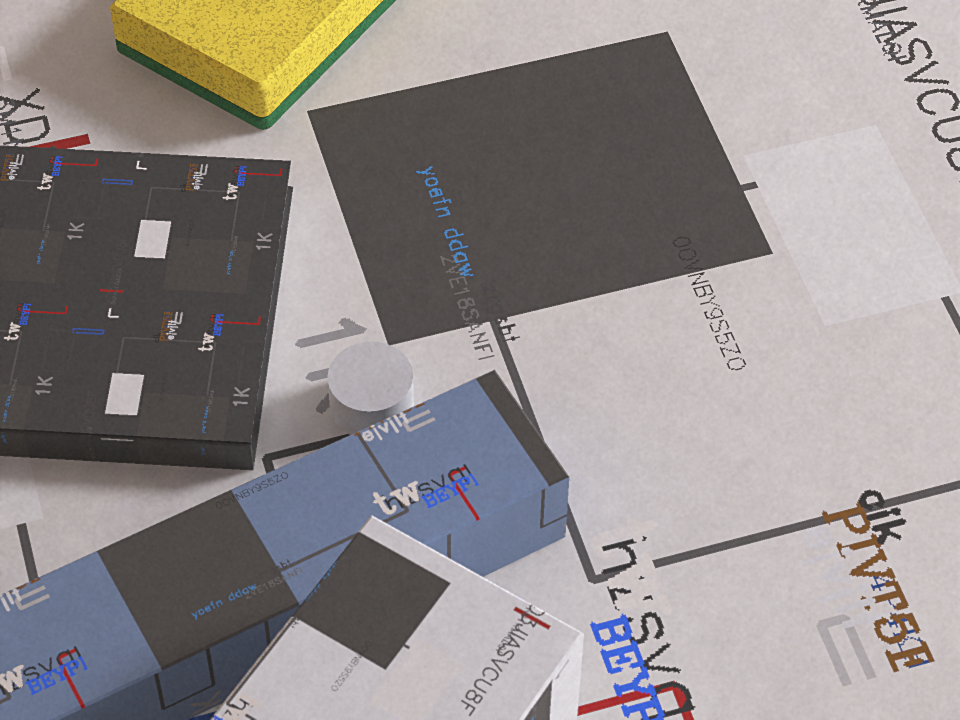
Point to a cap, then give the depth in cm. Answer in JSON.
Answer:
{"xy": [369, 385], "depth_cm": 79.9}

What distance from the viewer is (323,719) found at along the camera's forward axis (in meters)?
0.66

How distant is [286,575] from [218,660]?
0.03m

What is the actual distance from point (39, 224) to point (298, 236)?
0.09 metres

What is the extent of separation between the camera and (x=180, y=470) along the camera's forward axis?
799 mm

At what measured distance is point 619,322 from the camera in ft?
2.74

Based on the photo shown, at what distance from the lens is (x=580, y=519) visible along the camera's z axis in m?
0.79

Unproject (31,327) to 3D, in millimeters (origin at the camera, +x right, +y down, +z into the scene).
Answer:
(-150, -11, 814)

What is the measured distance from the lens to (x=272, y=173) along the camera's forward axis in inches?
33.61

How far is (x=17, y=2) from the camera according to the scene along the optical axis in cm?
92.2

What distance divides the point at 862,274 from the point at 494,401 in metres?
0.16

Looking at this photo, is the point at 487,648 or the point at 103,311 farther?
the point at 103,311

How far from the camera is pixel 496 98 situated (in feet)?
2.94

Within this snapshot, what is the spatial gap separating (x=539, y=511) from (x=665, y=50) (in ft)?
0.74

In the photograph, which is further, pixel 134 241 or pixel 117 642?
pixel 134 241

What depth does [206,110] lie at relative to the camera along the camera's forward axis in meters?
0.89

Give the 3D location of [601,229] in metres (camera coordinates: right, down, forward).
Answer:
(0.043, -0.046, 0.859)

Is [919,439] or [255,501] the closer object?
[255,501]
